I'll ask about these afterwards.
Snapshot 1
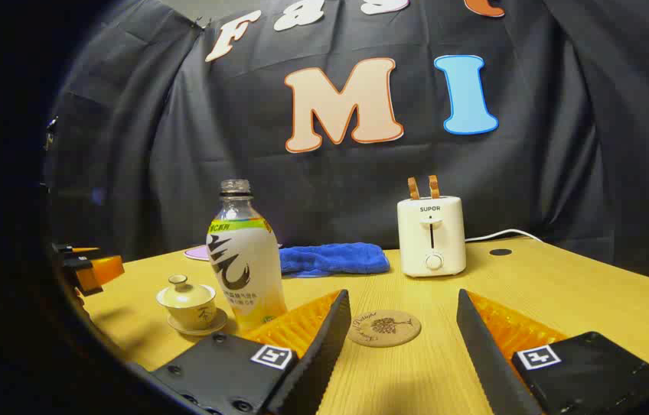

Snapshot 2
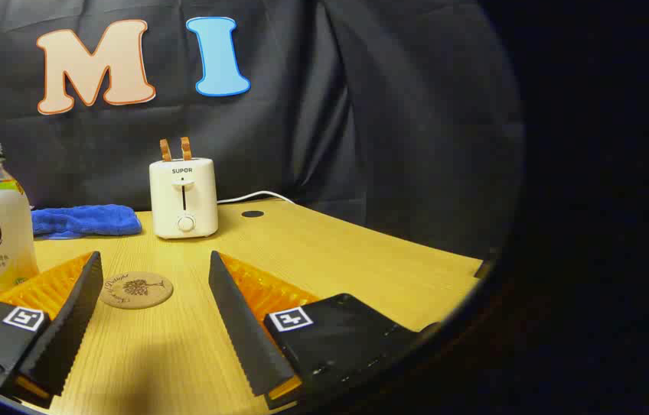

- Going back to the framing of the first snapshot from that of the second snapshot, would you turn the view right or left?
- Left.
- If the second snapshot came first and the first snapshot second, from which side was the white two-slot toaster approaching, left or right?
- Left.
